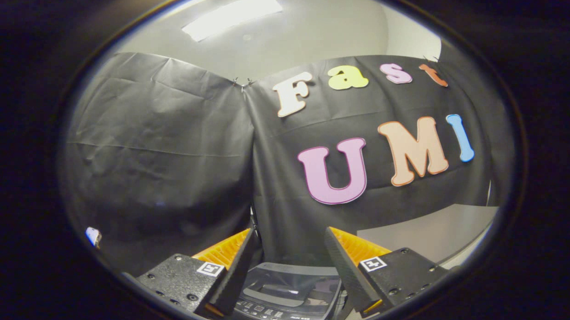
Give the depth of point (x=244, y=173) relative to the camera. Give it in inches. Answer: 28.0
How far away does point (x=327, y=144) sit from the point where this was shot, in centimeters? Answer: 64.9
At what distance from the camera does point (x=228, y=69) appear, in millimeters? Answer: 1039
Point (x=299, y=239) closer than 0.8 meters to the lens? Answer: Yes.
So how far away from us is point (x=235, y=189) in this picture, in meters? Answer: 0.657
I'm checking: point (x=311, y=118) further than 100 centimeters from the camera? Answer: No.
